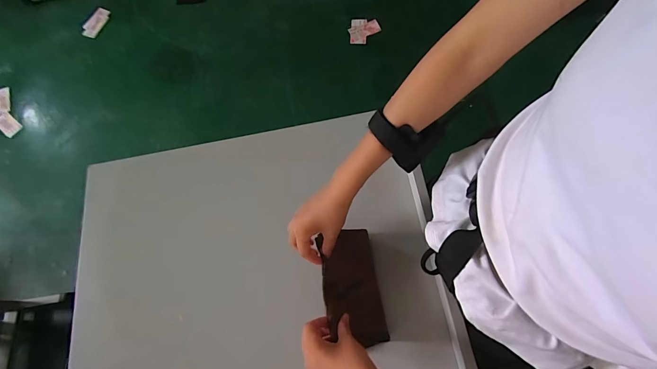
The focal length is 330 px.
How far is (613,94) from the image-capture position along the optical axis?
171 millimetres

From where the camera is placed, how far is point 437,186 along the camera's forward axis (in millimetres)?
408

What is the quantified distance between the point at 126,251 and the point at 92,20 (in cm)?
165.1

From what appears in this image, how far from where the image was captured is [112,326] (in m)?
0.574

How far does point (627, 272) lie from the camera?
0.173 metres

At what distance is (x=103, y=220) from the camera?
2.066 feet

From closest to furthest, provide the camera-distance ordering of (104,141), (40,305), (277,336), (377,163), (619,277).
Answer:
(619,277), (377,163), (277,336), (40,305), (104,141)

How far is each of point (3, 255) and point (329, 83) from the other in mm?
1544

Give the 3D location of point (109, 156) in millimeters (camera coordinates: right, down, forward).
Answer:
(-1019, -129, 1513)

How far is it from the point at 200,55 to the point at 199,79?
0.461ft

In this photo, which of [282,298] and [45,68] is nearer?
[282,298]

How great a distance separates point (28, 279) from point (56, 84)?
35.55 inches

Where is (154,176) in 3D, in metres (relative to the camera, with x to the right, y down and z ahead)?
(-0.332, -0.016, 0.622)

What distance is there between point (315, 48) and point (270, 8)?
1.158ft

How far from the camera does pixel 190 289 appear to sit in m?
0.570

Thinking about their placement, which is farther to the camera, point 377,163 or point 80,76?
point 80,76

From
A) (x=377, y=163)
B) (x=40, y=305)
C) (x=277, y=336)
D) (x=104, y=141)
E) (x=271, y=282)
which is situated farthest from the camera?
(x=104, y=141)

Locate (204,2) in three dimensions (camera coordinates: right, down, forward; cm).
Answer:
(-64.5, -95.1, 169.7)

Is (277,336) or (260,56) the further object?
(260,56)

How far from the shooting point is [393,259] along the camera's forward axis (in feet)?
1.734

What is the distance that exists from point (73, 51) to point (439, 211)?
202.5cm

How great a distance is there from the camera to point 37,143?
4.890 ft

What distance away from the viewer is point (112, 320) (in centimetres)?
57.8
